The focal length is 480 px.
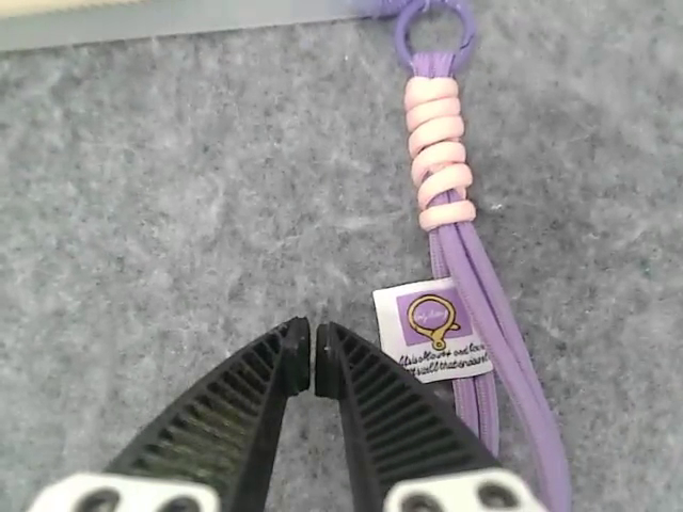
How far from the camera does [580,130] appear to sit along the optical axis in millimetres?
154

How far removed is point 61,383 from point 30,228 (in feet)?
0.137

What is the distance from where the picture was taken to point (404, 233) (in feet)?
0.468

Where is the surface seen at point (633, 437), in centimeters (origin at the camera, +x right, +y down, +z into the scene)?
(8.5, 5.5, 14.6)

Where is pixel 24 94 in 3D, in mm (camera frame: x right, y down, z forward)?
(-90, -44, 132)

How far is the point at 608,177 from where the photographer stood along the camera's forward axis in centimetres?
15.4

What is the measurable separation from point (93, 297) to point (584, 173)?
149mm

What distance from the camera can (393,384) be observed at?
10.2 cm

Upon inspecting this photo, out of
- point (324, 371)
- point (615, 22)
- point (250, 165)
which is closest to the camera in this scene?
point (324, 371)

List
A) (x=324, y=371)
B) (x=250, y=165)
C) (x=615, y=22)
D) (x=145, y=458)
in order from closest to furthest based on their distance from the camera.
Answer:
(x=145, y=458)
(x=324, y=371)
(x=250, y=165)
(x=615, y=22)

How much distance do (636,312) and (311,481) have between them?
4.35 inches

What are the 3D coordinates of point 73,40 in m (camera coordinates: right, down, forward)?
(-0.078, -0.061, 0.135)

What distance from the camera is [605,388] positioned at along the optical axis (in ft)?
0.479

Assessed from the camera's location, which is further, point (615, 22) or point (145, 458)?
point (615, 22)

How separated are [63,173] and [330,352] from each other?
0.087 m

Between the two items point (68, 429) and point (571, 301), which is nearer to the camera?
point (68, 429)

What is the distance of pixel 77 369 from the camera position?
0.126 meters

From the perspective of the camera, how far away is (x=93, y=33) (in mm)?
136

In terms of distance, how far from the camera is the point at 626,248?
152mm

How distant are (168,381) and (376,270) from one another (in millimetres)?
64

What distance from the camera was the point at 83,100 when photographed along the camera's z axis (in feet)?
0.438

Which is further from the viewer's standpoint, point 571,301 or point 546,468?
point 571,301

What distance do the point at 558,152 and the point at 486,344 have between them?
68 mm
